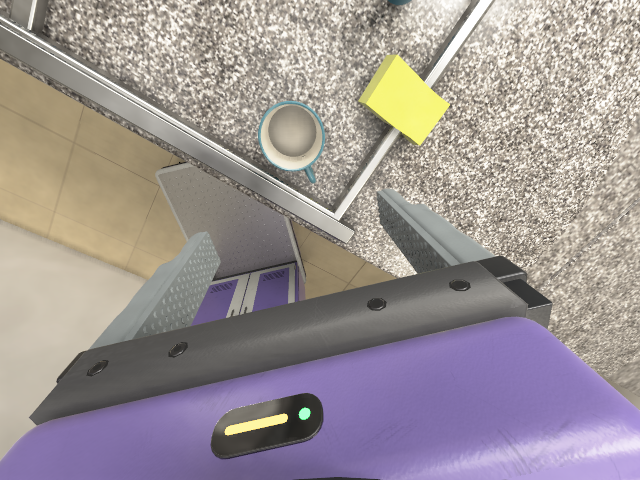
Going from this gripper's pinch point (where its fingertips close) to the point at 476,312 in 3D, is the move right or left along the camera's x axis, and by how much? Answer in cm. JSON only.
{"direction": "right", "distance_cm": 4.9}

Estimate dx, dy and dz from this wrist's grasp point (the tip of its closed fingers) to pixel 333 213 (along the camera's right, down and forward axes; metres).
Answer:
(0.043, -0.045, 0.380)

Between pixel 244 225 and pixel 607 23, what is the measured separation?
49.78 inches

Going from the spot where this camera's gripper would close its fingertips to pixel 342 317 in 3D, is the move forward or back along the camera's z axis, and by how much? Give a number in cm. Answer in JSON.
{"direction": "back", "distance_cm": 11.8}

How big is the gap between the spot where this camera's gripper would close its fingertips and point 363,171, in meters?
0.381

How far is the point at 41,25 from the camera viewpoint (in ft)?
1.389

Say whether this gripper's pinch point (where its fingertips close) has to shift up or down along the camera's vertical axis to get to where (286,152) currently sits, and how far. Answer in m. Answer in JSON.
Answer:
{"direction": "up", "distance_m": 0.157}

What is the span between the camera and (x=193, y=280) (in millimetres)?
147

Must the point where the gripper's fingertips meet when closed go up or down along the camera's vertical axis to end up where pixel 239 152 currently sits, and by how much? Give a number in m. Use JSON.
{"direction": "up", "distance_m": 0.155}

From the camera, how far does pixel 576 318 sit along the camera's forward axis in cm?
78.8

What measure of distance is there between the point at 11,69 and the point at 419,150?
170.7 centimetres

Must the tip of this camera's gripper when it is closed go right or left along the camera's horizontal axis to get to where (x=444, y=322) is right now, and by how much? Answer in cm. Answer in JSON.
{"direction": "right", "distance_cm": 4.2}

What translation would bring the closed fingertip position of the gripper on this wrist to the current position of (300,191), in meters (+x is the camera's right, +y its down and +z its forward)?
(-0.022, -0.086, 0.361)

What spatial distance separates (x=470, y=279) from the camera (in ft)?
0.227

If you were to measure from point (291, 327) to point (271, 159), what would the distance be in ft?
1.319

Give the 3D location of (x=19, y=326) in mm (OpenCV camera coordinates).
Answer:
(-1197, 345, 1114)

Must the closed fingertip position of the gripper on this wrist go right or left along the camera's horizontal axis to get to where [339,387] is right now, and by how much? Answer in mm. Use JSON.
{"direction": "right", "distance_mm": 19}

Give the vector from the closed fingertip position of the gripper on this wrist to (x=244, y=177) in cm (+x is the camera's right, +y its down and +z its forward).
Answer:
(-12.3, -10.7, 32.9)

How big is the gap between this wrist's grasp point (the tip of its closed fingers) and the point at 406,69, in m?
0.393

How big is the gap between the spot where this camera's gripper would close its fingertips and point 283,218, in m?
1.186
